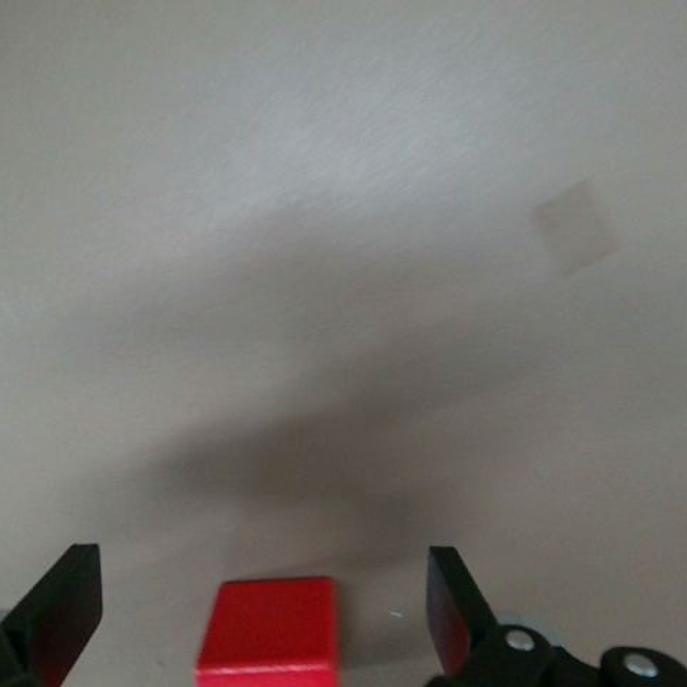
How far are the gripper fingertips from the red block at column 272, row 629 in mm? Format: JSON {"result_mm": 66}
